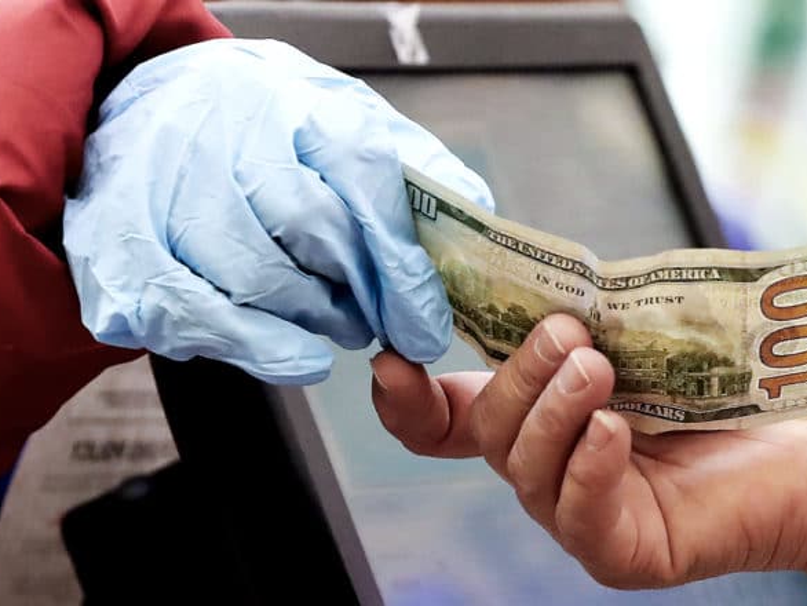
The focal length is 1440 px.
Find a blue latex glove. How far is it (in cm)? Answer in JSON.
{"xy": [255, 214], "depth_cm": 44.4}
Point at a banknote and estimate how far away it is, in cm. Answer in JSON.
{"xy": [661, 316], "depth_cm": 45.8}
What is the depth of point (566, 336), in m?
0.44
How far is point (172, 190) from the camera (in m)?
0.44
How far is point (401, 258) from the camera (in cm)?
45.5
